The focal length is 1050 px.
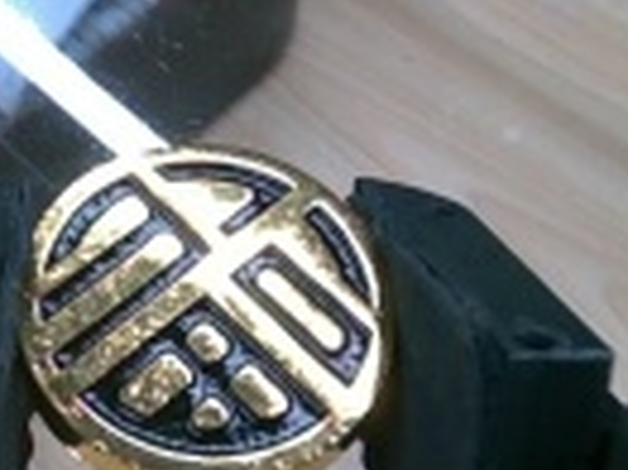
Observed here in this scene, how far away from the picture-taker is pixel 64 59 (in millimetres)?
207

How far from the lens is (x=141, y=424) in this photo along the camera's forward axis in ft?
0.27

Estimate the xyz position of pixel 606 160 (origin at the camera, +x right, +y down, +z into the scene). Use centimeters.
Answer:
(7.4, -2.0, 29.2)

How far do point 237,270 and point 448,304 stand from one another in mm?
18

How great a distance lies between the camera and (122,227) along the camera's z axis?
9.1 cm

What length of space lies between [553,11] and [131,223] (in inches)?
9.91

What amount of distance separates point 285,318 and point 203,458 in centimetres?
1.4

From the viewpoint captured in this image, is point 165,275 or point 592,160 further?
point 592,160

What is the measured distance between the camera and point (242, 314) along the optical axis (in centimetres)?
8.8

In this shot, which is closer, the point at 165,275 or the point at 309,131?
the point at 165,275

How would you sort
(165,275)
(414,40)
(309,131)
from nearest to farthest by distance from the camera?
(165,275)
(309,131)
(414,40)

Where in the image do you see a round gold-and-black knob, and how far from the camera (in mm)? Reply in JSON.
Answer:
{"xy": [203, 323], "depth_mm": 87}

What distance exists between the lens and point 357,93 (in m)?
0.29

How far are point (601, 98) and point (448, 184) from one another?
55mm

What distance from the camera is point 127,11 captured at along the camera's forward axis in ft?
0.70

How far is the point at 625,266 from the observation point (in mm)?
274

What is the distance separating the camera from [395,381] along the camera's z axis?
0.09 m

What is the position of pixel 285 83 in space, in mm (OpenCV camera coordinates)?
(-9, -42, 291)
